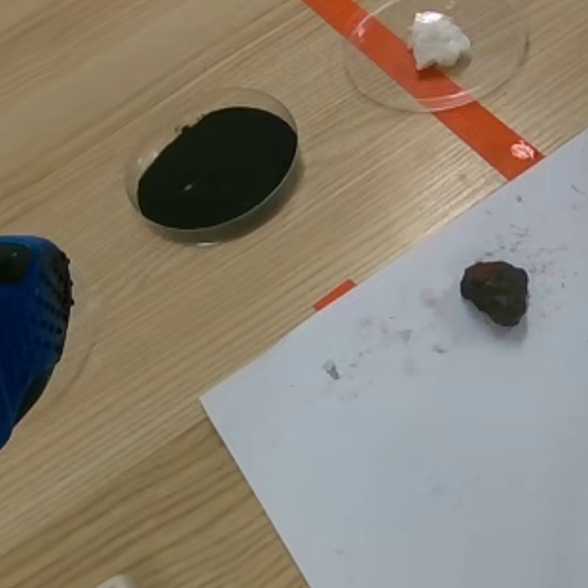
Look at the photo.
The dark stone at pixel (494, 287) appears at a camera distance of 28 cm.
